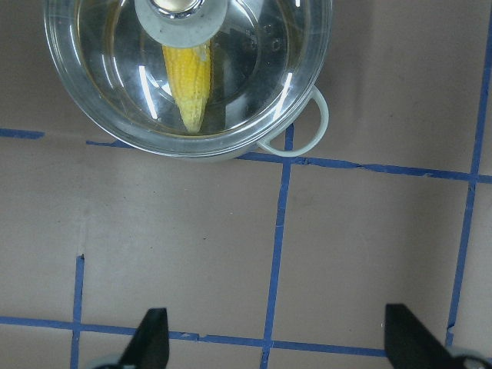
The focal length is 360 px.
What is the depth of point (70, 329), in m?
0.459
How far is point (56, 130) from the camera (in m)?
0.441
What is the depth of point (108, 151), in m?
0.444
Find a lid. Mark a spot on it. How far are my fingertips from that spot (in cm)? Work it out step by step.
Where the fingertips would meet: at (273, 313), depth ~ 16.0 cm
Lid: at (236, 84), depth ~ 40.3 cm
Ahead = object depth - fingertip depth = 40.3 - 16.0 = 24.3 cm
Right of the fingertips ~ -2.4 cm
Down from the fingertips ~ -17.0 cm
Total distance = sqrt(ahead**2 + right**2 + down**2) = sqrt(24.3**2 + (-2.4)**2 + (-17.0)**2) = 29.8 cm
